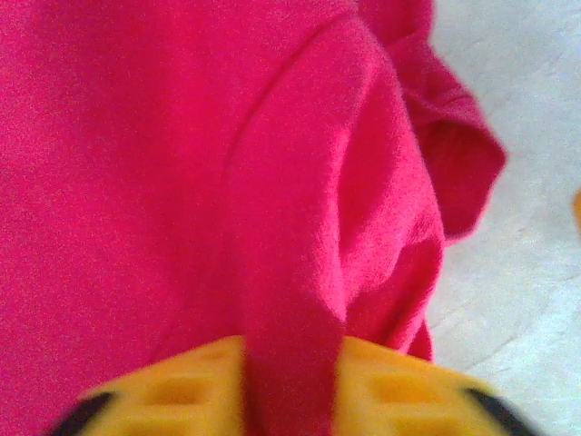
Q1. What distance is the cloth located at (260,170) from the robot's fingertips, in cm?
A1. 5.1

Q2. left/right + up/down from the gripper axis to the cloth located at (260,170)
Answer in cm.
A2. left: 0.8, then up: 4.0

